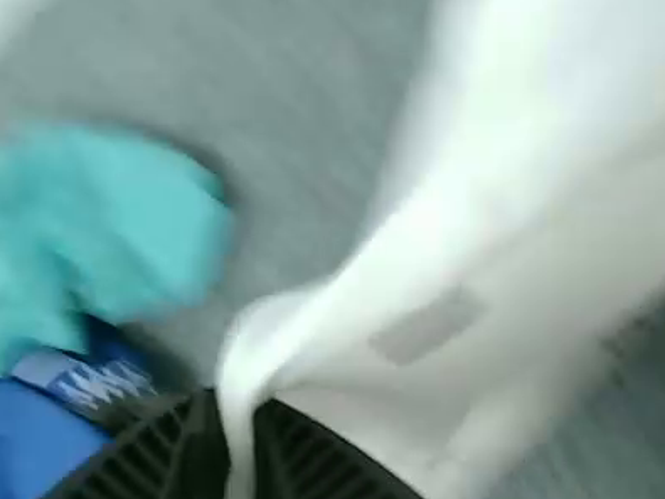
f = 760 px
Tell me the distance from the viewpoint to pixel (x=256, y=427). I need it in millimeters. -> 122 millimeters
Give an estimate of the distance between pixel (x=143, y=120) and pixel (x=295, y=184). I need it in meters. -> 0.10 meters
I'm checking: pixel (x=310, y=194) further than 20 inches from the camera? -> no
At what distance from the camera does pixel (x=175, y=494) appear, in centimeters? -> 10 centimeters
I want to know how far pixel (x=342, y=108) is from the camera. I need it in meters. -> 0.34 meters
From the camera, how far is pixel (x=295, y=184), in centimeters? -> 35 centimeters
